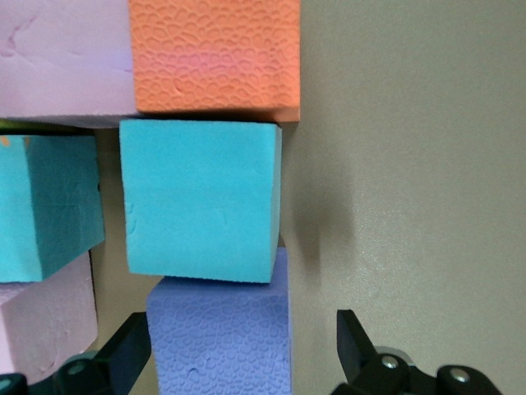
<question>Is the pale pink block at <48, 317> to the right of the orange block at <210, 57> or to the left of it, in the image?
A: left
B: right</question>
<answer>A</answer>
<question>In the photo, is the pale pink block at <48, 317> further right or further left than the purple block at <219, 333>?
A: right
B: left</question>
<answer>B</answer>
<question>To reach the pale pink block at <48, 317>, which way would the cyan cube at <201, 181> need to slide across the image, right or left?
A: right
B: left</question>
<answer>B</answer>
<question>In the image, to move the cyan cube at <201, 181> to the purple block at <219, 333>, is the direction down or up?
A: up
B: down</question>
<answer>B</answer>
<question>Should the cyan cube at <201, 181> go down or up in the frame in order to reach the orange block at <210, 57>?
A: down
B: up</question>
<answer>B</answer>
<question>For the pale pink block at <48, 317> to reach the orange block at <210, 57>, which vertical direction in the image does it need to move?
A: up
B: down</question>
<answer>A</answer>
